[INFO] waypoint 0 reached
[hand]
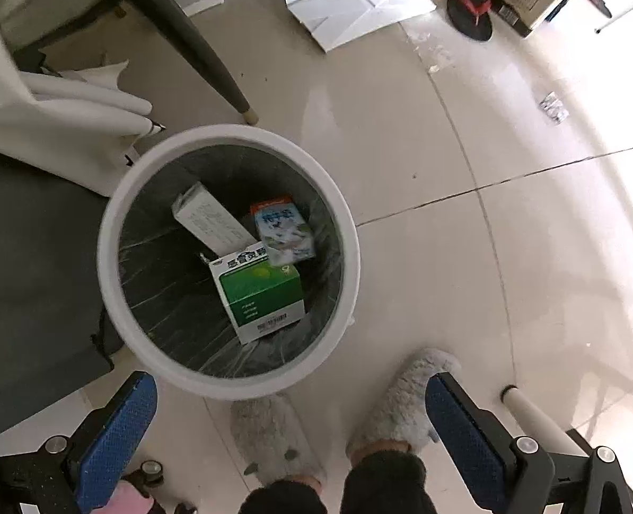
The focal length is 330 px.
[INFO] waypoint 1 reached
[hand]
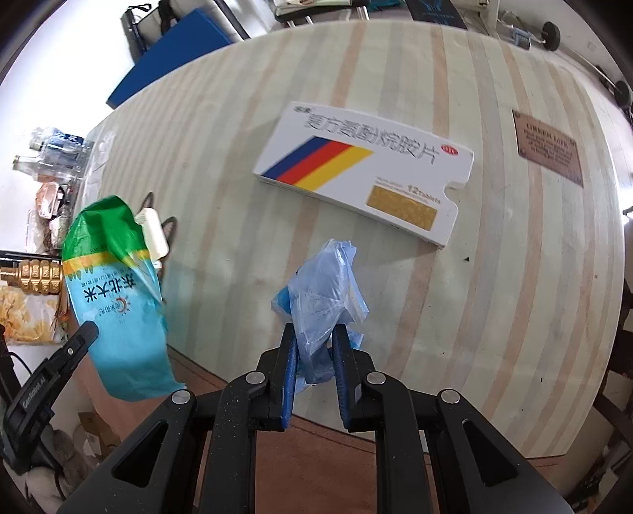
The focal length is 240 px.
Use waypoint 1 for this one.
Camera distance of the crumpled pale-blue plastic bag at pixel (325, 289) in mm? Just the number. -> 107
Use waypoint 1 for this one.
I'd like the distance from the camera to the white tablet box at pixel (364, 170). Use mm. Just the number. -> 141
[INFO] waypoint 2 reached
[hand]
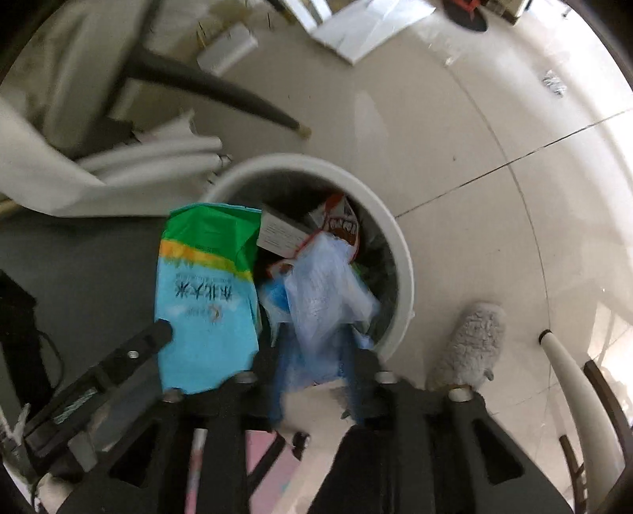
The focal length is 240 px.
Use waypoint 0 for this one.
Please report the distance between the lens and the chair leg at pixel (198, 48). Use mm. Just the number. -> 261
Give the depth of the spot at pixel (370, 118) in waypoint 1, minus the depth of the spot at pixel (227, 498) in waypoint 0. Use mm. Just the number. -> -411
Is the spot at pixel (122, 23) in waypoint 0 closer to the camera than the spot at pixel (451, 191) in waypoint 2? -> no
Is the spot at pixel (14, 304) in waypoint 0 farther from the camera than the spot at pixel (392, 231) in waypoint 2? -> yes
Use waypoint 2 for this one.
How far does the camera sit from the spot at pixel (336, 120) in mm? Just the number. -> 396
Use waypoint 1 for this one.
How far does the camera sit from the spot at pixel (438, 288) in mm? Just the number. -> 133
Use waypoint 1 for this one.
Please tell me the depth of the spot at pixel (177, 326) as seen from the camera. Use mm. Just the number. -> 196
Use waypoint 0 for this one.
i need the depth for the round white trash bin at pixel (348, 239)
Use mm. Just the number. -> 255
